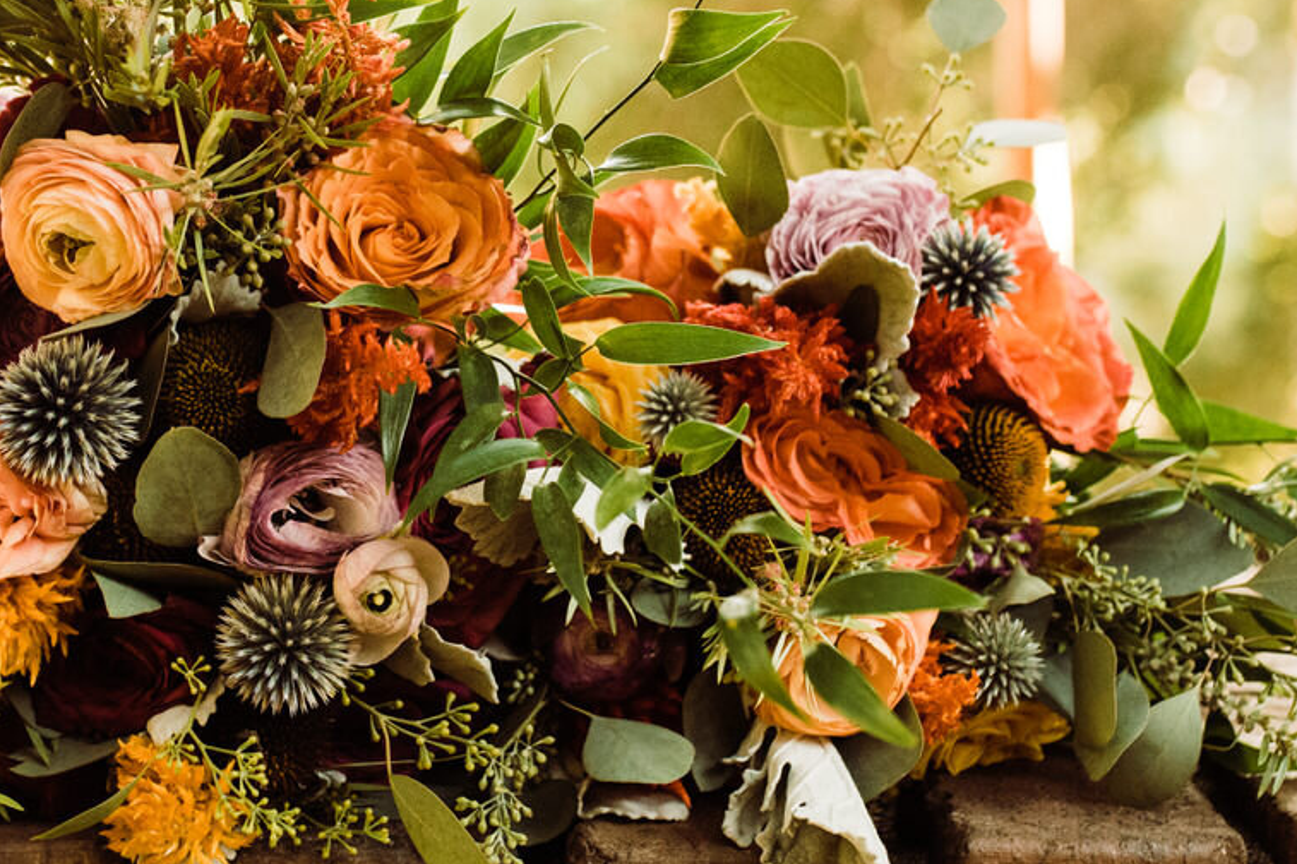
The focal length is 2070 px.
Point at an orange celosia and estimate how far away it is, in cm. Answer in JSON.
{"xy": [173, 818], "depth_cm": 54.6}
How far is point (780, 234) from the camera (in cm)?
63.6
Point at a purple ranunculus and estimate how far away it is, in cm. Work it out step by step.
Position in the image: (859, 218)
Endpoints: (771, 235), (950, 203)
Apparent span = √((950 − 771)² + (235 − 203)²) = 182 px
Physical span ≈ 5.5 cm
Depth = focal length × physical span / apparent span = 2070 × 5.5 / 182 = 62.6 cm
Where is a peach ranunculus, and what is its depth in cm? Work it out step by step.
Position in the image: (1056, 340)
Endpoints: (1001, 199), (1097, 450)
Apparent span = √((1097 − 1001)² + (450 − 199)²) = 269 px
Physical span ≈ 8.2 cm
Depth = focal length × physical span / apparent span = 2070 × 8.2 / 269 = 63.1 cm
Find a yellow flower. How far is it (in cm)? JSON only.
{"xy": [0, 635], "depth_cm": 55.7}
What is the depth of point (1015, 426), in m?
0.621
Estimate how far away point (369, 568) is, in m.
0.558
